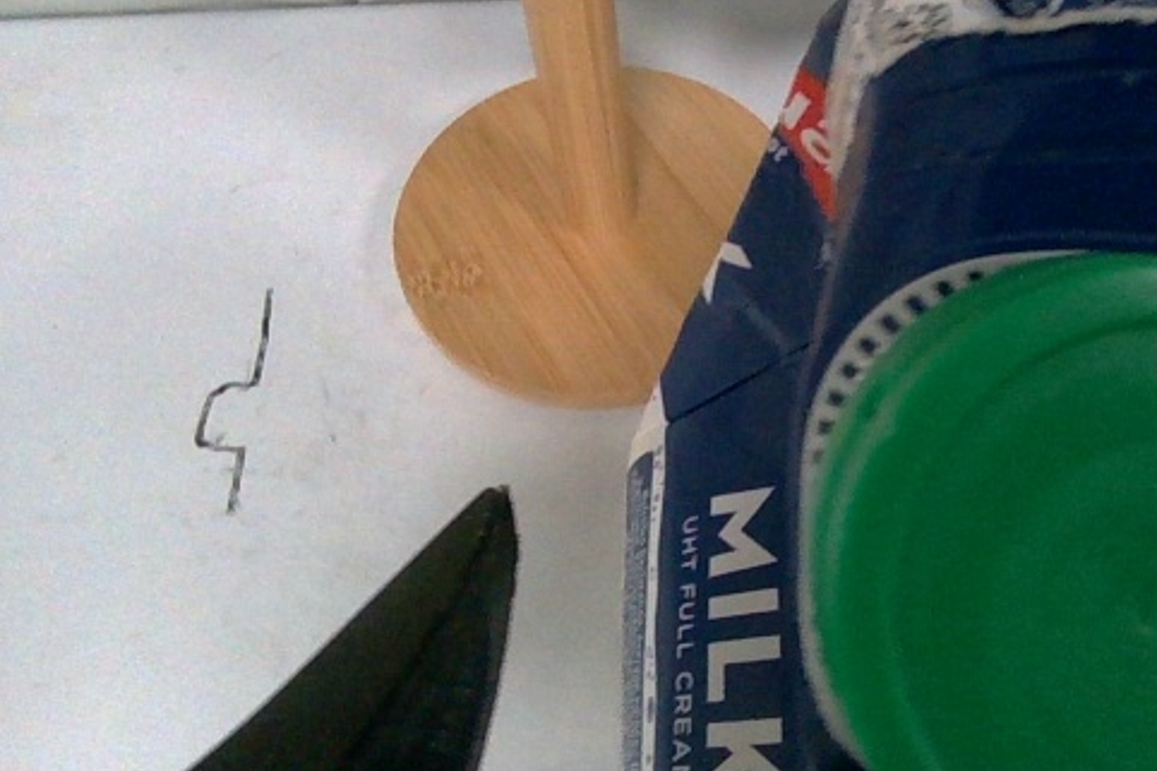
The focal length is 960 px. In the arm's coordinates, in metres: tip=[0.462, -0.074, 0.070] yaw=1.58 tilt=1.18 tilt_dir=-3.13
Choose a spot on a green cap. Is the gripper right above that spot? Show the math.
Green cap: at (1136, 546)
Spot straight below the gripper: (775, 497)
Offset right in the picture: about 0.013 m
Offset up in the picture: about -0.026 m
Picture right, in the arm's axes = (cos(yaw), sin(yaw)) = (cos(1.58), sin(1.58)) = (-0.009, 1.000)
Picture up, in the arm's axes = (-sin(yaw), cos(yaw)) = (-1.000, -0.009)
Move = offset right * picture right + offset up * picture up = 0.013 * (-0.009, 1.000) + (-0.026) * (-1.000, -0.009) = (0.026, 0.013) m
Goal = tip + move = (0.462, -0.074) + (0.026, 0.013) = (0.488, -0.061) m
Length of the move = sqrt(0.026^2 + 0.013^2) = 0.029 m
Lined up (within 0.02 m)? 0.029 >= 0.02, so no
